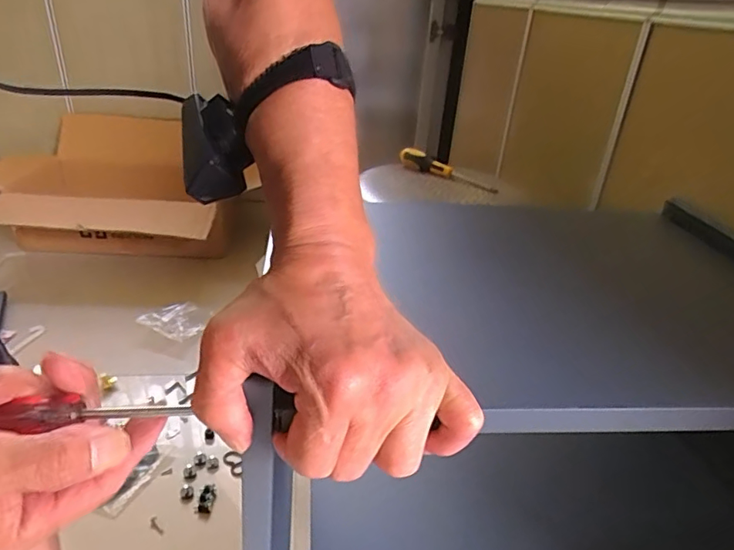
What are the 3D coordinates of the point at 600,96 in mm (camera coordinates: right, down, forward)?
(358, -274, 787)

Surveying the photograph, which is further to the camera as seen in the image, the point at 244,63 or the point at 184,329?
the point at 184,329

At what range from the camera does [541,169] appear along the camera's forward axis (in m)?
0.952

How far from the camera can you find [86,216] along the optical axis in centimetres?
130.1

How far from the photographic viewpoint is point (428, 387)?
9.33 inches

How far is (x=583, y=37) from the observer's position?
83.3 centimetres

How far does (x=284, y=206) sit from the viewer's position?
27.0 centimetres

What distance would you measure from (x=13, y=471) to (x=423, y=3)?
73.29 inches

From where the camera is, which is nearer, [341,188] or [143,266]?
[341,188]

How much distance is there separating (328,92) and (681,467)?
0.481m

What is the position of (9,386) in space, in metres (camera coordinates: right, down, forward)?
(-0.162, 0.051, 0.233)

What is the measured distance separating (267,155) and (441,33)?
64.69 inches

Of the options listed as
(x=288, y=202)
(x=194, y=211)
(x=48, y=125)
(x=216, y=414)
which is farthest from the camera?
(x=48, y=125)

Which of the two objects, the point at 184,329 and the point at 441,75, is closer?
the point at 184,329

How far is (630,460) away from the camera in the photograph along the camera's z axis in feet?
1.786

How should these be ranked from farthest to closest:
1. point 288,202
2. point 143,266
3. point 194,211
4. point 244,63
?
point 143,266 → point 194,211 → point 244,63 → point 288,202

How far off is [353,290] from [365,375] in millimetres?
52

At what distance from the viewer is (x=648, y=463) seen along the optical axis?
1.727ft

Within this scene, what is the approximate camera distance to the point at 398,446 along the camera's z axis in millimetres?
235

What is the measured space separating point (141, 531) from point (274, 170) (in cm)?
72.1

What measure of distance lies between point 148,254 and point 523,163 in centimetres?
108.7

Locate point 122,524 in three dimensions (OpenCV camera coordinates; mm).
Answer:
(-369, 376, 772)

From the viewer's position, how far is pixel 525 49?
3.310ft
